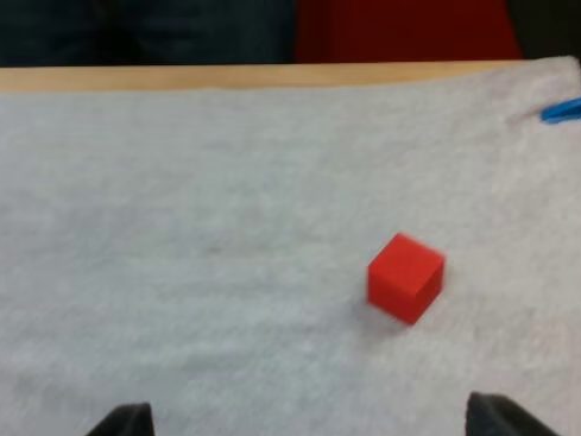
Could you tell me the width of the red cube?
5.3 cm.
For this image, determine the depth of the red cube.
48.8 cm.
